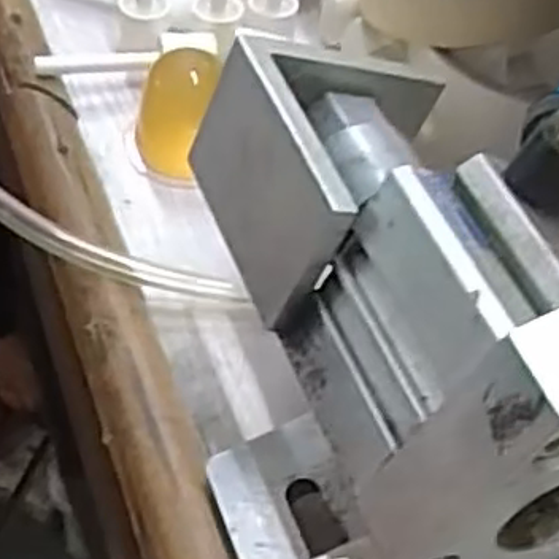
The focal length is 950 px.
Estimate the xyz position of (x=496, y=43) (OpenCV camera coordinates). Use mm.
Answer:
(75, -81, 344)

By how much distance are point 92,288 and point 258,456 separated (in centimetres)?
8.3

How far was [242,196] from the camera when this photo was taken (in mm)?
229

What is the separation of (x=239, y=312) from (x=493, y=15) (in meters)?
0.139

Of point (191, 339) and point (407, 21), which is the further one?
point (407, 21)

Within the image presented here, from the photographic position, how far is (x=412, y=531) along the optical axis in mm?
175

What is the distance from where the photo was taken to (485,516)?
16.9cm

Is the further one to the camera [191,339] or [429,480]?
[191,339]

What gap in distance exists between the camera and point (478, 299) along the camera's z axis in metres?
0.171

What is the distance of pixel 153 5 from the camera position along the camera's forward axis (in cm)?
37.0

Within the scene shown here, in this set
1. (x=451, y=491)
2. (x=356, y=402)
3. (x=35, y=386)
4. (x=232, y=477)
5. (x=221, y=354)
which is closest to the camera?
(x=451, y=491)

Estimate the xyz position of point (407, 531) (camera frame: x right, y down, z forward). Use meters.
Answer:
(0.024, 0.048, 0.176)

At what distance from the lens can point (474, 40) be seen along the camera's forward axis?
0.344 metres

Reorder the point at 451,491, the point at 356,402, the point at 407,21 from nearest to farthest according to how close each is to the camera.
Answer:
the point at 451,491, the point at 356,402, the point at 407,21

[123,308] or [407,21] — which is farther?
[407,21]

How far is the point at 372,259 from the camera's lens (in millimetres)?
198

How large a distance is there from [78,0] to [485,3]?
0.539 ft

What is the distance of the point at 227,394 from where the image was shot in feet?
0.897

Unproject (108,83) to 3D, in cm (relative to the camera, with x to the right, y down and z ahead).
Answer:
(-6.3, -7.1, 36.2)

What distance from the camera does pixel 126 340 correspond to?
27.1cm

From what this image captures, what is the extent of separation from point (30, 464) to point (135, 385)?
30.70 inches

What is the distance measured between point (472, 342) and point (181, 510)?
0.329ft

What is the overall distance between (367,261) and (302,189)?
0.021 m
